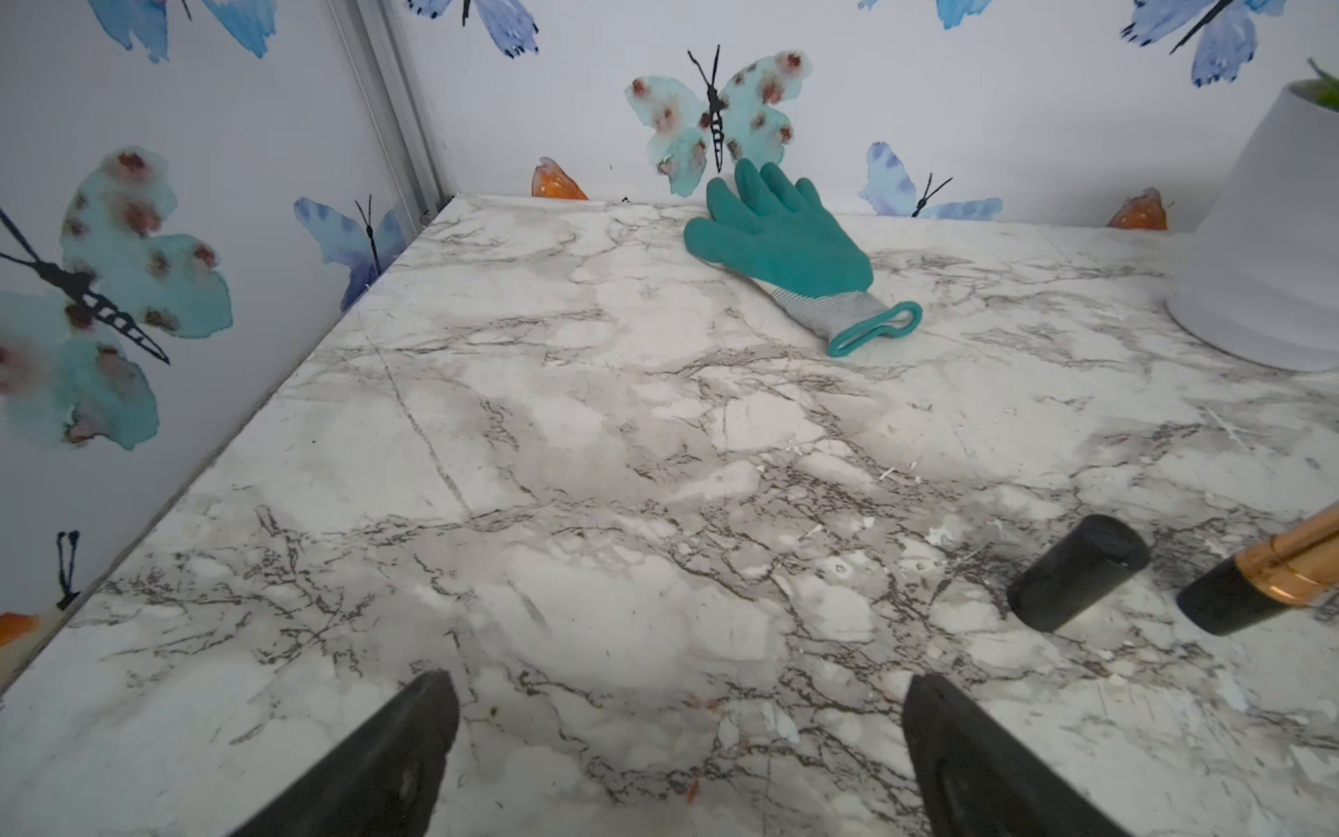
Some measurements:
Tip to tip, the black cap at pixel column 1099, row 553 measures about 4.7 centimeters.
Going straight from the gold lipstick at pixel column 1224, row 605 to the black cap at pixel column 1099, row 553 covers 6.9 centimeters.
